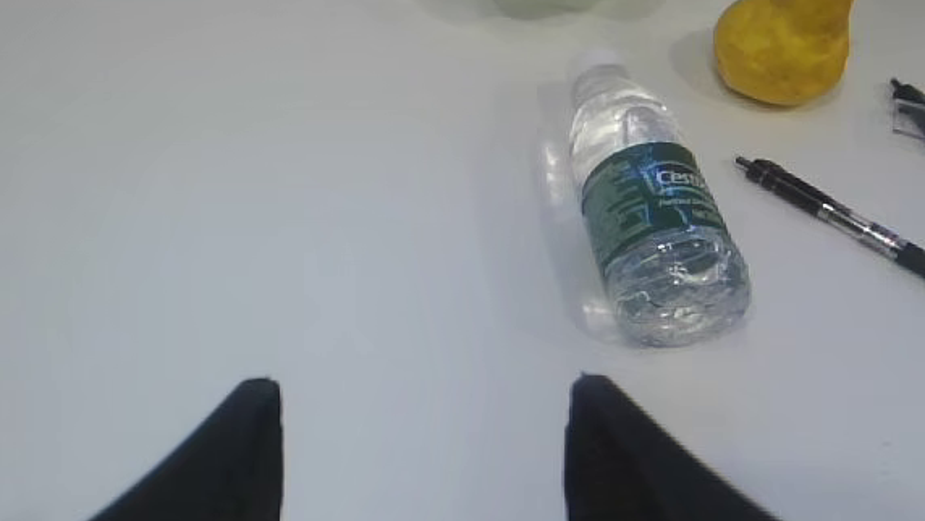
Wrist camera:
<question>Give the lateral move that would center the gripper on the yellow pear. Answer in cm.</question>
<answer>right: 20.4</answer>
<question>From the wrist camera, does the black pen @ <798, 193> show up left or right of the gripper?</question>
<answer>right</answer>
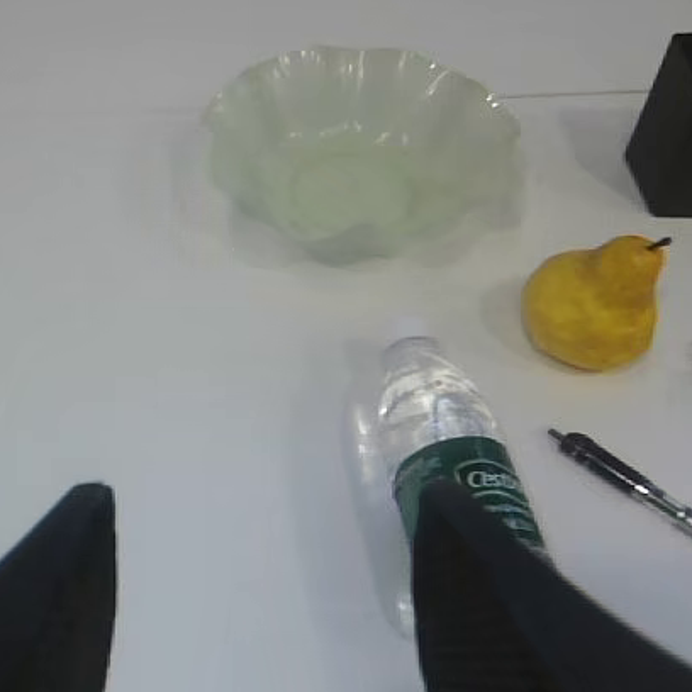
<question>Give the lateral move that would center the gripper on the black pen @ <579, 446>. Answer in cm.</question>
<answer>right: 17.5</answer>
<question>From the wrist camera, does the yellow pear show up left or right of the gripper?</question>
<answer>right</answer>
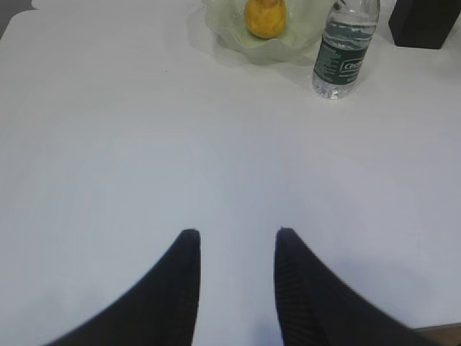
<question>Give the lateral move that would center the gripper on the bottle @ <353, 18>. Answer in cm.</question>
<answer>right: 13.6</answer>
